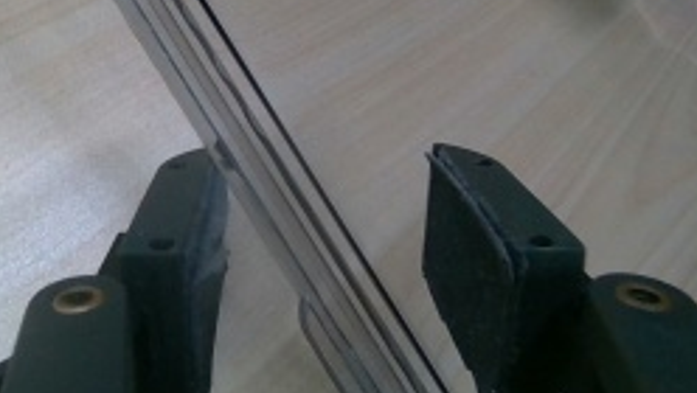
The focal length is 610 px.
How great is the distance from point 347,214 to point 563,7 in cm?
11.4

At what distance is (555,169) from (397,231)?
0.055 meters

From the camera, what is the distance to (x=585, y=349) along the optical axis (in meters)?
0.073

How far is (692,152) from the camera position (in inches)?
7.85

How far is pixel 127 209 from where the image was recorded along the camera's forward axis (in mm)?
116

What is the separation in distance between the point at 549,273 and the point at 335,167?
7.3 cm

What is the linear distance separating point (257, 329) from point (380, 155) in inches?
2.04

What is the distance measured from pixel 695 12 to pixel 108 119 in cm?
21.0

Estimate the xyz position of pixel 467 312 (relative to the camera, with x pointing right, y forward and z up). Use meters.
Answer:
(0.016, 0.088, -0.016)

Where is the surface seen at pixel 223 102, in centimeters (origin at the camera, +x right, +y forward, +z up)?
(-2.6, 12.2, 1.9)

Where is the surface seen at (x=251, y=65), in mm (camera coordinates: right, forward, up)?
(-23, 140, 31)

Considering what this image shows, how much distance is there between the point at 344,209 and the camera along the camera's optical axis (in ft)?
0.445

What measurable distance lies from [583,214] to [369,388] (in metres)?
0.089

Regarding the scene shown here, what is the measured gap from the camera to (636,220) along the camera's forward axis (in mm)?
178

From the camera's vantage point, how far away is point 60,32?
122 millimetres

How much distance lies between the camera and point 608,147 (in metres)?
0.184

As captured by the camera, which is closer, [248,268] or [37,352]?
[37,352]

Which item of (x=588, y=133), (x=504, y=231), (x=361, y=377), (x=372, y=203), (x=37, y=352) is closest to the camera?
(x=37, y=352)

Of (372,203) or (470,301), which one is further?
(372,203)

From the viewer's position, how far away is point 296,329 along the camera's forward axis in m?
0.122

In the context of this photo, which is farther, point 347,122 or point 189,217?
point 347,122

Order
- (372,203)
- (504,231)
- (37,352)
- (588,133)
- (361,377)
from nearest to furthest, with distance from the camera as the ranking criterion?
(37,352)
(504,231)
(361,377)
(372,203)
(588,133)

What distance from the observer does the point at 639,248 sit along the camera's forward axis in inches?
6.86
